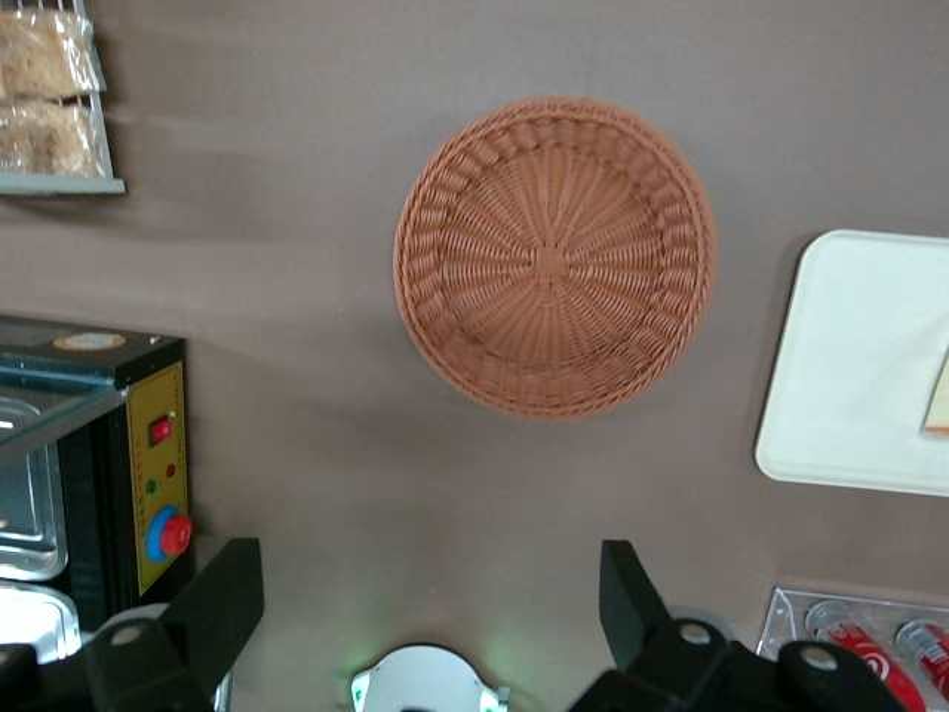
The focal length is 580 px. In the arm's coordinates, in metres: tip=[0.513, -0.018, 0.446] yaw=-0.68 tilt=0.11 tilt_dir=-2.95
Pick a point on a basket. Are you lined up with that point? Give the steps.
Basket: pixel (555, 241)
Spot straight below the gripper: (495, 307)
Offset right in the picture ~ 0.060 m
Offset up in the picture ~ 0.066 m
Picture right, in the arm's axes = (cos(yaw), sin(yaw)) = (cos(-0.68), sin(-0.68)) = (0.778, -0.629)
Picture up, in the arm's axes = (-sin(yaw), cos(yaw)) = (0.629, 0.778)
Move = offset right * picture right + offset up * picture up = 0.060 * (0.778, -0.629) + 0.066 * (0.629, 0.778) = (0.088, 0.014) m
New position = tip + move = (0.513, -0.018) + (0.088, 0.014) = (0.601, -0.004) m
Distance to move = sqrt(0.088**2 + 0.014**2) = 0.089 m
Lined up (within 0.02 m)? 0.089 >= 0.02, so no
